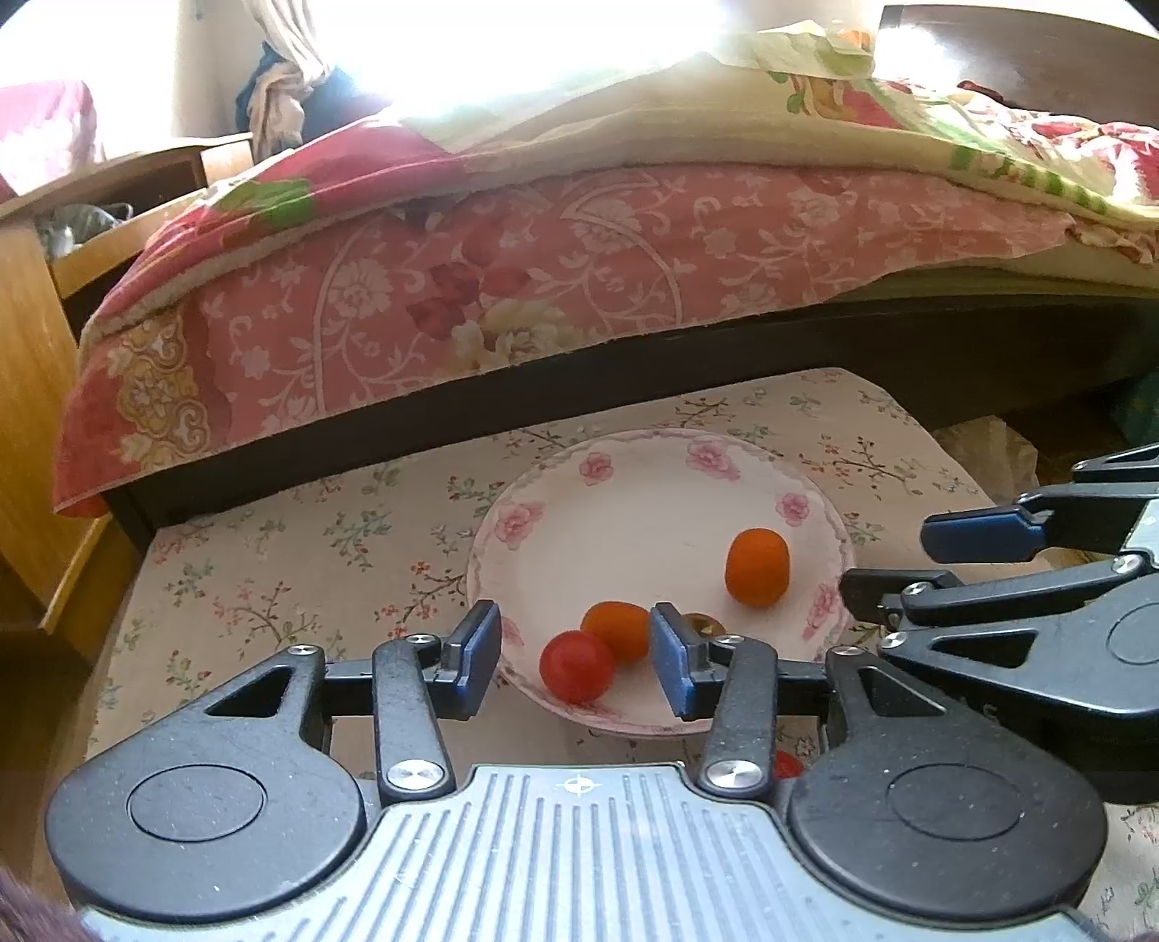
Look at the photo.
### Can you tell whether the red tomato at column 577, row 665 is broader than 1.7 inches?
No.

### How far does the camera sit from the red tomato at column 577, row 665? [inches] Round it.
8 inches.

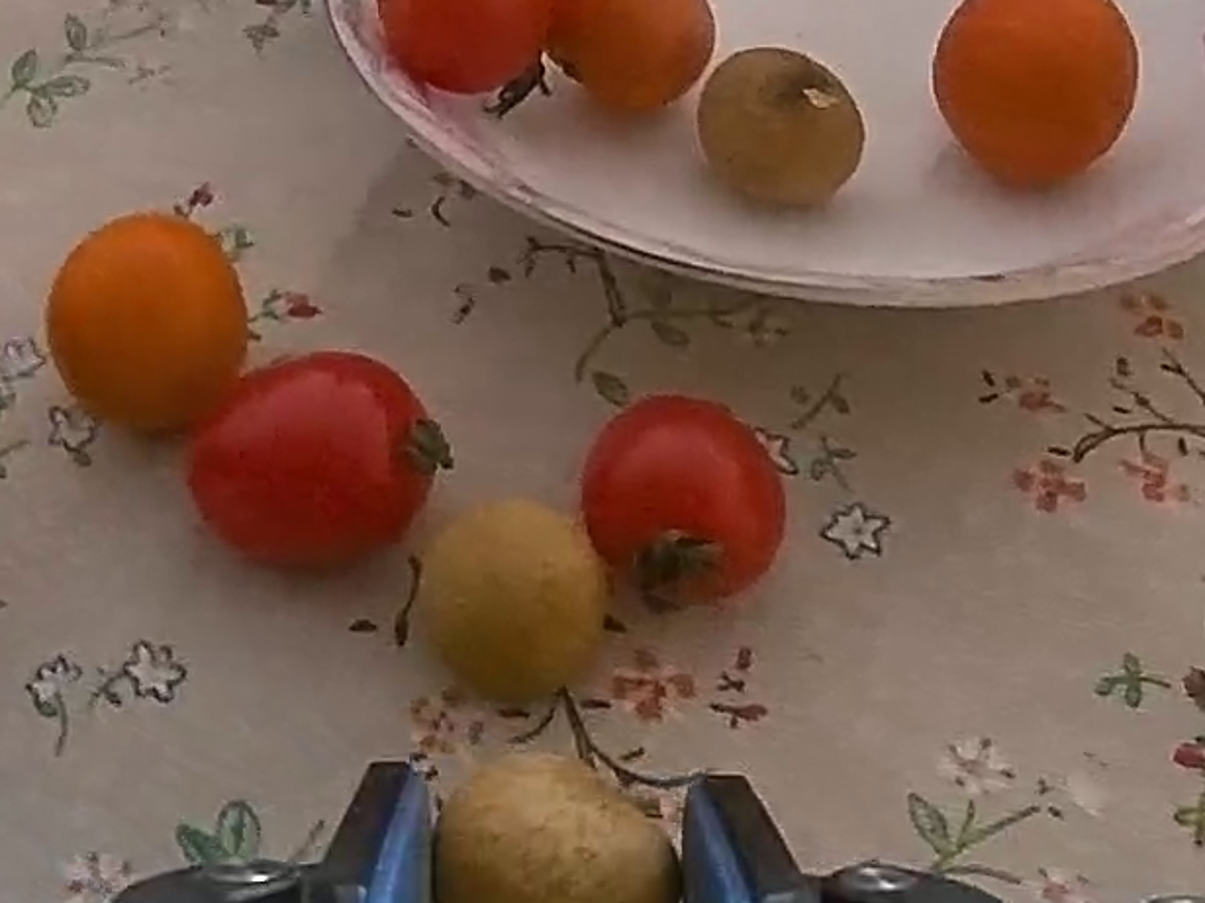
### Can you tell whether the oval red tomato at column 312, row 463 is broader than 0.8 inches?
Yes.

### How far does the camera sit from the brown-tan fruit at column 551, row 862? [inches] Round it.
5 inches.

